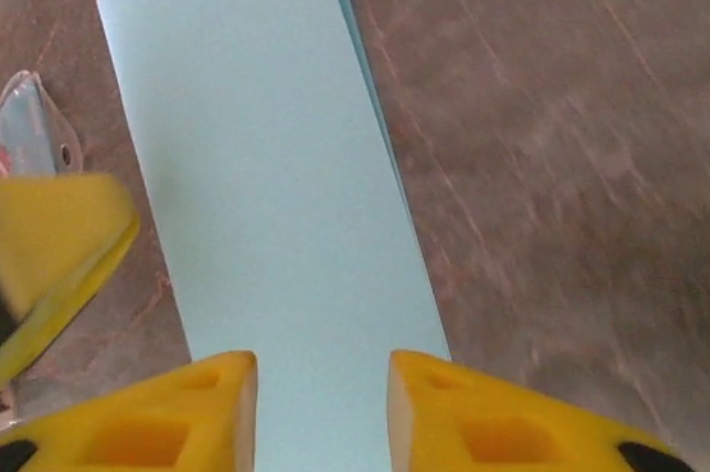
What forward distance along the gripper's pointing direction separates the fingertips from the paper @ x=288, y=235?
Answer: approx. 6.8 centimeters
